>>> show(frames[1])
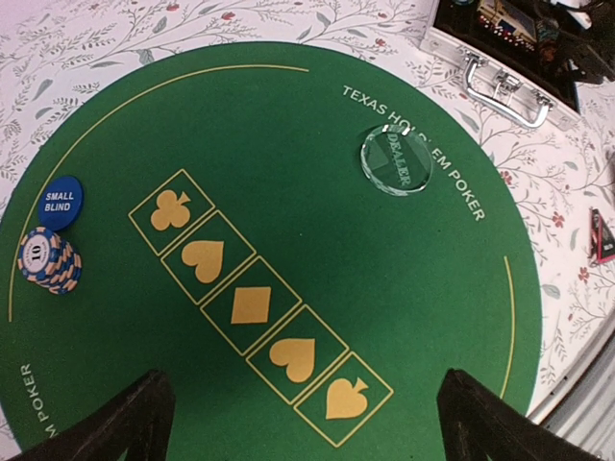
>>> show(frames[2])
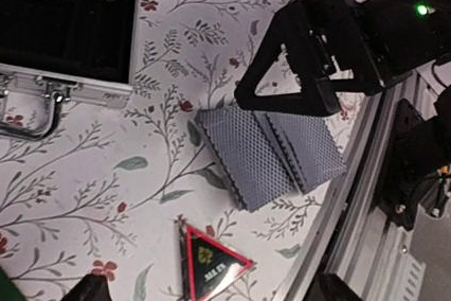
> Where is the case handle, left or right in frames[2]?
left
